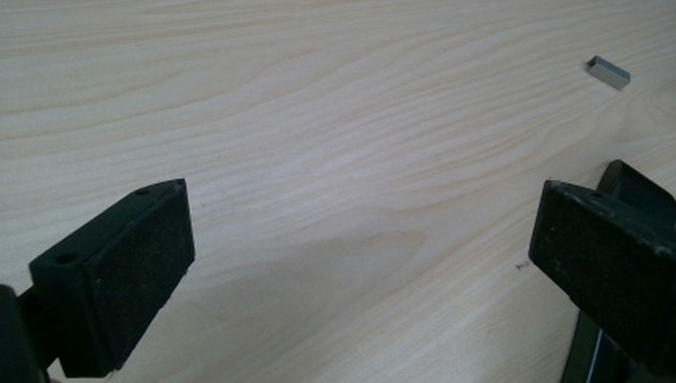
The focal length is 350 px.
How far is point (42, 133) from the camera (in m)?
0.162
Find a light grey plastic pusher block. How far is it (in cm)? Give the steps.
Pixel: (605, 71)
Endpoints: (589, 62), (627, 83)
Span in the image = √((627 − 589)² + (83 − 62)²) = 43 px
Physical span ≈ 3.6 cm
Distance = focal length × physical span / span in the image = 350 × 3.6 / 43 = 29.3 cm
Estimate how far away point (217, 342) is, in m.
0.146
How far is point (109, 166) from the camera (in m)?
0.163
